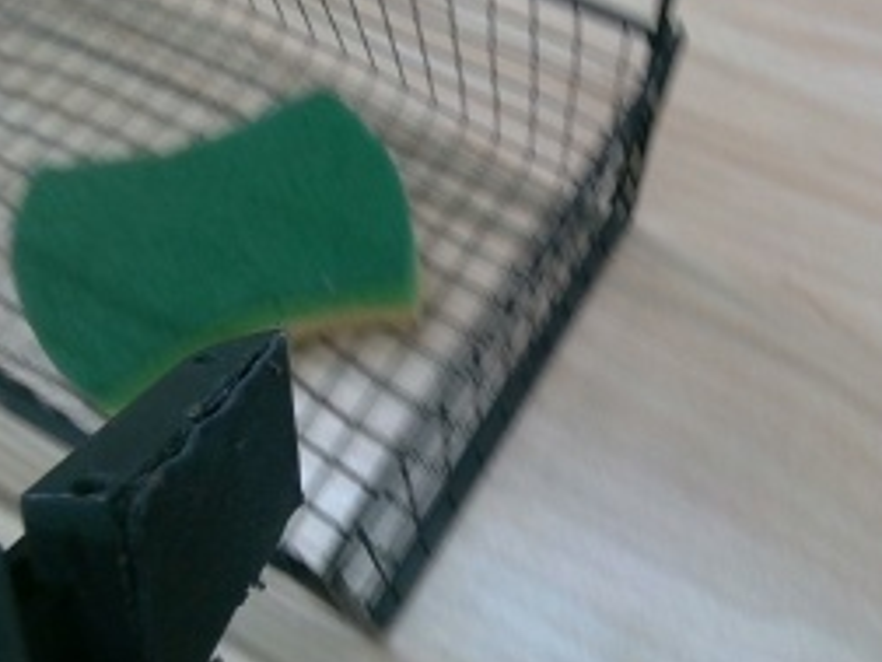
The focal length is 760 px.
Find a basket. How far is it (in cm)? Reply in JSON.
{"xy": [141, 15], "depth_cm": 27.5}
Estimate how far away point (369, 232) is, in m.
0.202
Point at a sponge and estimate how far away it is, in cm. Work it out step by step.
Location: (229, 239)
Edge pixels: (23, 307), (400, 189)
Span in pixels = sqrt((400 - 23)**2 + (307 - 189)**2) = 395 px
True span ~ 9.7 cm
Depth = focal length * true span / span in pixels = 760 * 9.7 / 395 = 18.7 cm
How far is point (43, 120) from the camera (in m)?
0.249
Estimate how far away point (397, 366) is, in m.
0.213
